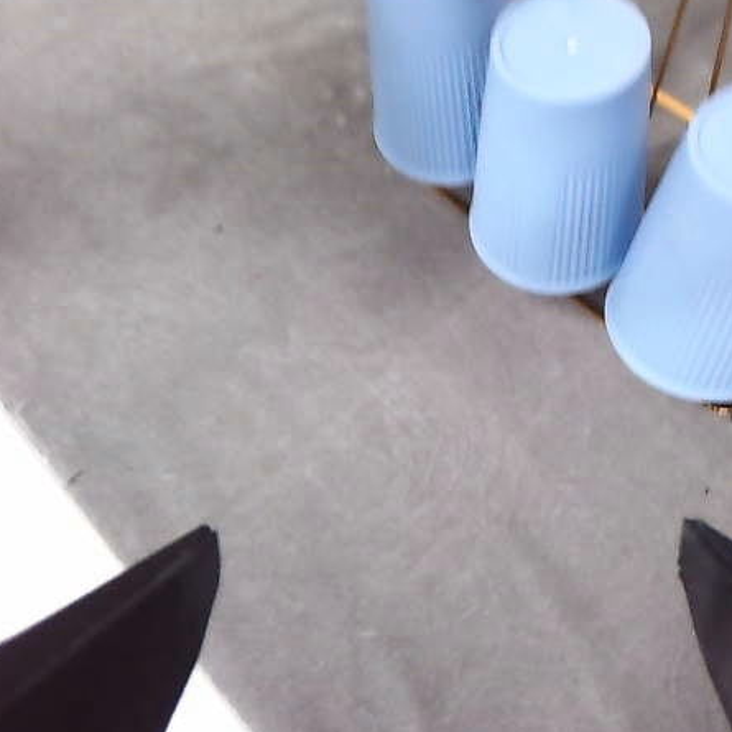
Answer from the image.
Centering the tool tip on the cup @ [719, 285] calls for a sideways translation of 92 mm right.
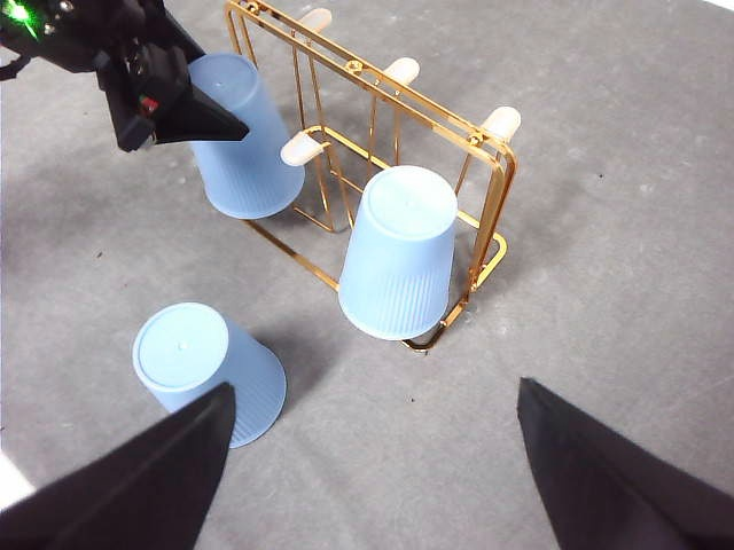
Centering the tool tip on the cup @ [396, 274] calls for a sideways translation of 11 mm right.
